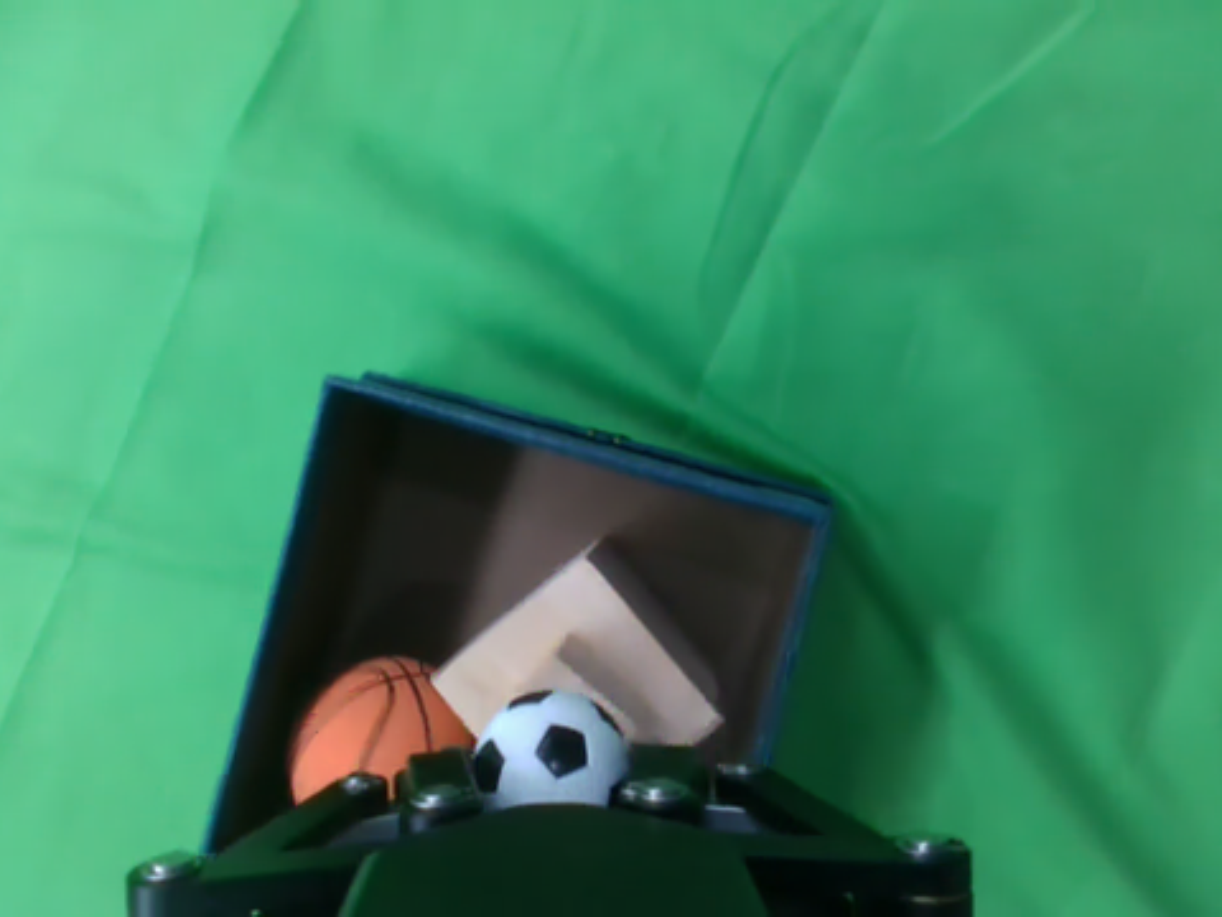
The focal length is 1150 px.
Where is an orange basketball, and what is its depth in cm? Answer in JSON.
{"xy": [378, 722], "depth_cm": 33.7}
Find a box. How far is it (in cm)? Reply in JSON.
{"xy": [464, 492], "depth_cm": 38.8}
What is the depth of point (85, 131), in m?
0.402
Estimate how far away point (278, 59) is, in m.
0.394
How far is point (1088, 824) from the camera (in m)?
0.372
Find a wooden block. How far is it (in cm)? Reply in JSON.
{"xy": [589, 638], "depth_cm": 32.3}
